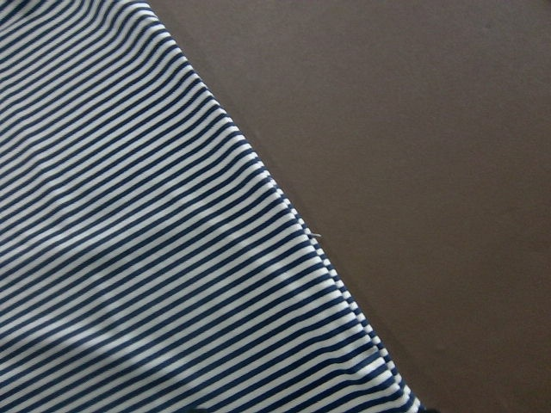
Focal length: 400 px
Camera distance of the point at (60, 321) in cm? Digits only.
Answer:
23.4
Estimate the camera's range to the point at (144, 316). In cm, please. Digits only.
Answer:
22.5
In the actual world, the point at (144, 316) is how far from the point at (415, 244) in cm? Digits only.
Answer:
15.3
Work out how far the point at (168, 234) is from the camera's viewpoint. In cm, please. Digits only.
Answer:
22.8
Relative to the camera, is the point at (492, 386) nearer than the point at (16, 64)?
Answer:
Yes.
